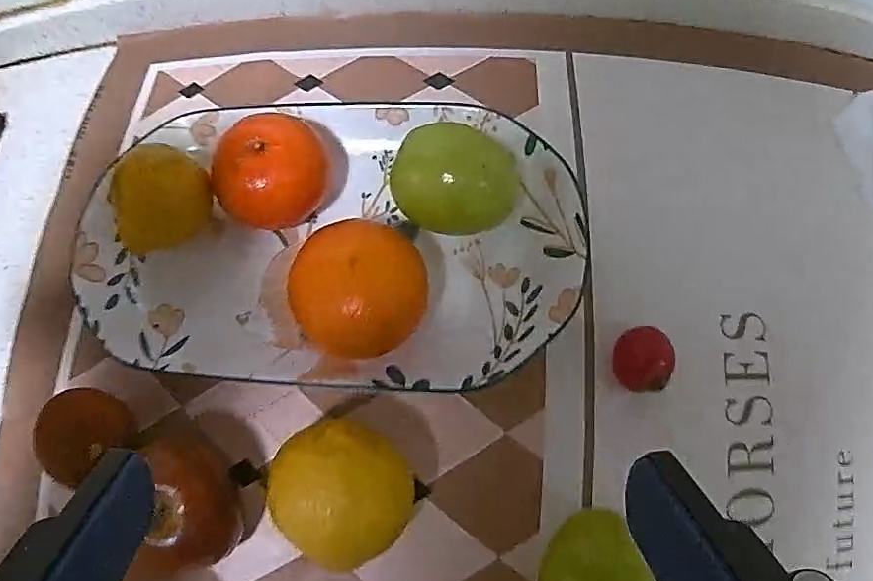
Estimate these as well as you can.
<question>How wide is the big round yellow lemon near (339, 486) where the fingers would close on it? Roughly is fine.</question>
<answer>From the image, the width of the big round yellow lemon near (339, 486) is estimated at 59 mm.</answer>
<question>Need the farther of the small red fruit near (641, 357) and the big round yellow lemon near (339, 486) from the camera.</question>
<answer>Between the small red fruit near (641, 357) and the big round yellow lemon near (339, 486), the more distant from the lens is the small red fruit.</answer>
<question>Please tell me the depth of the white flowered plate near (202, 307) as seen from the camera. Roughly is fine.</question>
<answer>The z-distance from the camera to the white flowered plate near (202, 307) is 313 mm.</answer>
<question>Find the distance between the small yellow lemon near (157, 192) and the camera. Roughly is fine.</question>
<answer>From the viewpoint of this photo, the small yellow lemon near (157, 192) is 289 mm away.</answer>
